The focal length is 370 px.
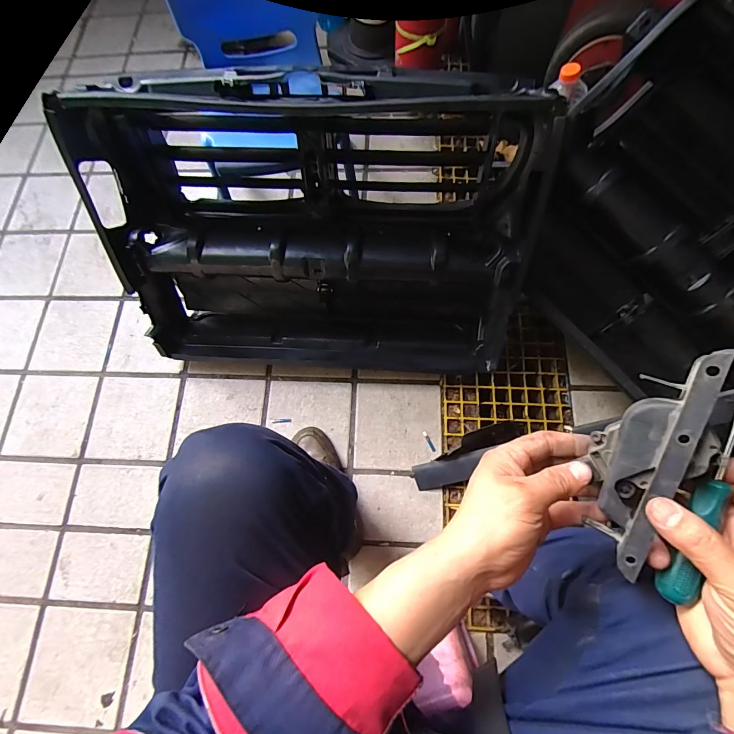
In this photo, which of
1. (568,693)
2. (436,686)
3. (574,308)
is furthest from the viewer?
(574,308)

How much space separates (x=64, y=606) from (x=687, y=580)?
1.12 meters

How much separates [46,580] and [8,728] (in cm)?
27.0

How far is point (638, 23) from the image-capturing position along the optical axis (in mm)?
681

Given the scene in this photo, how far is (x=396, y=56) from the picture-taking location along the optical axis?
3.390 ft

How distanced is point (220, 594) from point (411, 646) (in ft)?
0.50

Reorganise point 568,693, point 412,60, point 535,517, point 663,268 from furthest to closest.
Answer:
point 412,60, point 663,268, point 568,693, point 535,517

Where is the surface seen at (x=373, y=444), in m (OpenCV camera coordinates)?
(0.016, 0.177, 0.855)

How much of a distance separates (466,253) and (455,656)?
0.67m

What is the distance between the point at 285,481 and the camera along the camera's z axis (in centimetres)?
33.1

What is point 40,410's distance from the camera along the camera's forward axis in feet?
3.06

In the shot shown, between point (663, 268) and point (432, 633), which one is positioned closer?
point (432, 633)

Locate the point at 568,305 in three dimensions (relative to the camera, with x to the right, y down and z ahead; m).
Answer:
(0.501, -0.153, 0.926)

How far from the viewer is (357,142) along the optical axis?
1091mm

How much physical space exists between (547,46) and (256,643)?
4.350ft

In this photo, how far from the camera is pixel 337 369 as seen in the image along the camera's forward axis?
35.31 inches

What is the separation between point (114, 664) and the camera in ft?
2.53

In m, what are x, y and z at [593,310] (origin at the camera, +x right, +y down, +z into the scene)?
(0.542, -0.135, 0.889)

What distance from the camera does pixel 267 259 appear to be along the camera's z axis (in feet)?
2.39

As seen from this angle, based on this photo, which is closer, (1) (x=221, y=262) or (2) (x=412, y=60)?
(1) (x=221, y=262)

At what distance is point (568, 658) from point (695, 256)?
756mm

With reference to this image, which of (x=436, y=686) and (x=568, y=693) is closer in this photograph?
(x=568, y=693)

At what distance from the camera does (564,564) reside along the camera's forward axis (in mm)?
433
